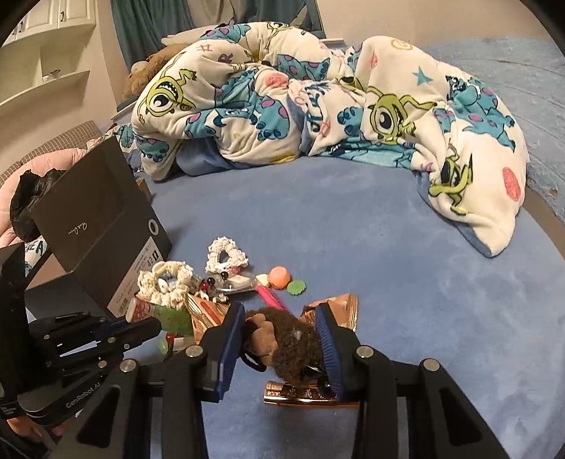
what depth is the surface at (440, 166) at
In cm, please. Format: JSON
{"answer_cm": 31.0}
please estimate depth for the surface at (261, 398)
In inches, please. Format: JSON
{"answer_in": 5.9}
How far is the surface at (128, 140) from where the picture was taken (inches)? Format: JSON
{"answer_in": 46.3}
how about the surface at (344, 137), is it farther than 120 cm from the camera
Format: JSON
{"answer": false}
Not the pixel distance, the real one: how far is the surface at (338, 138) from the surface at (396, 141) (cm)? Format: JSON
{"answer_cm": 15.6}
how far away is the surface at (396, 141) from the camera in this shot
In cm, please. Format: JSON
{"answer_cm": 48.4}
